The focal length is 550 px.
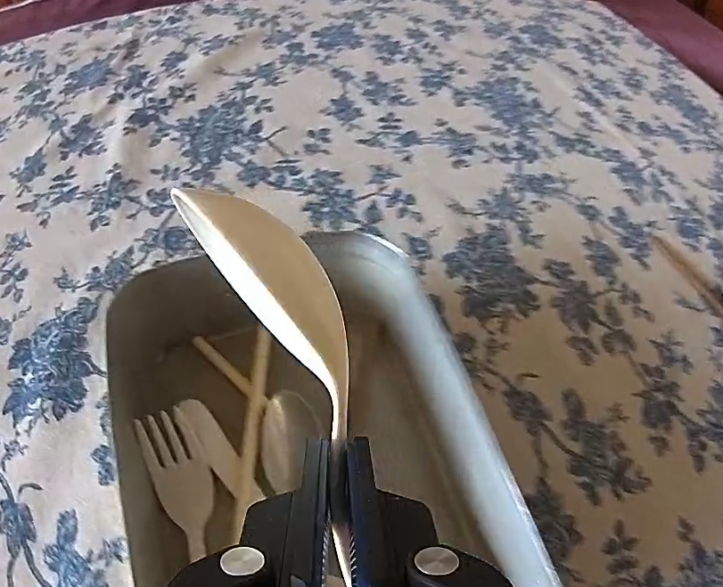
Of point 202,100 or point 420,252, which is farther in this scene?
point 202,100

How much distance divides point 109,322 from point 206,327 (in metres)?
0.058

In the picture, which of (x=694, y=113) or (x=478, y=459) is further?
(x=694, y=113)

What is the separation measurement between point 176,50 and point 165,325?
0.337 m

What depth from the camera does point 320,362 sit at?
0.122m

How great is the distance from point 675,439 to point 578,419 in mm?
57

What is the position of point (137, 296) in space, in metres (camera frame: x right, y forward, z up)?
(-0.090, 0.207, -0.001)

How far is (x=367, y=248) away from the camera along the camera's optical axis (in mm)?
230

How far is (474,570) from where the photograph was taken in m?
0.075

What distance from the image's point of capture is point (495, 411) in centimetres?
24.0

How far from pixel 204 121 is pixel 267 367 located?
0.219 metres

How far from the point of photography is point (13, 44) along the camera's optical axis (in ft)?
1.550

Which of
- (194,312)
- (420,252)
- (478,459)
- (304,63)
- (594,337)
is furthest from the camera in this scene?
(304,63)

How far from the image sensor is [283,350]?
0.806 ft

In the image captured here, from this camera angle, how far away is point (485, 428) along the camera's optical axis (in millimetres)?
174

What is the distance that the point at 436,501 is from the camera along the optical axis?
211mm

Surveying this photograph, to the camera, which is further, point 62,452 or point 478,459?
point 62,452

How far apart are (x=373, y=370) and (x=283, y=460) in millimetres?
63

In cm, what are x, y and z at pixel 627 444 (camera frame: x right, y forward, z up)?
(12.7, 23.2, -7.1)

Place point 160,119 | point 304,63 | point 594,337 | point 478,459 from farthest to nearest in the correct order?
point 304,63
point 160,119
point 594,337
point 478,459

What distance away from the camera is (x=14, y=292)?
26.2 centimetres

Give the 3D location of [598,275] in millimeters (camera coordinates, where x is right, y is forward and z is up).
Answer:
(140, 302, 11)

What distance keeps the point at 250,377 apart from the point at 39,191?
0.214 m
